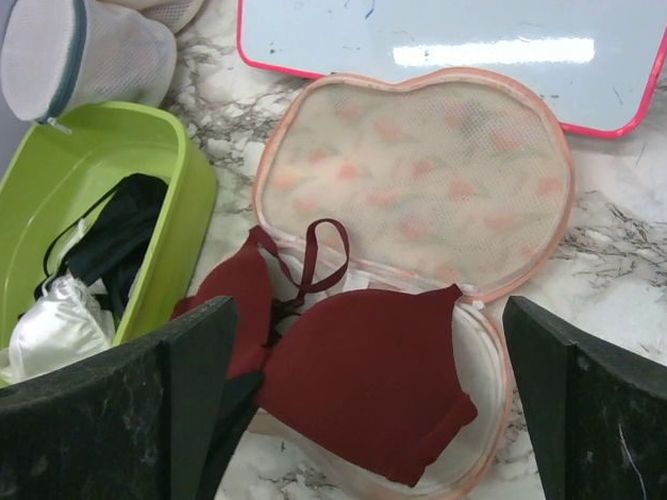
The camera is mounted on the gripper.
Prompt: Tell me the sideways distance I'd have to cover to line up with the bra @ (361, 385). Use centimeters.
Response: About 1.2 centimeters left, I think.

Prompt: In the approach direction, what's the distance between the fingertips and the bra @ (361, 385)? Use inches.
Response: 2.1 inches in the pointing direction.

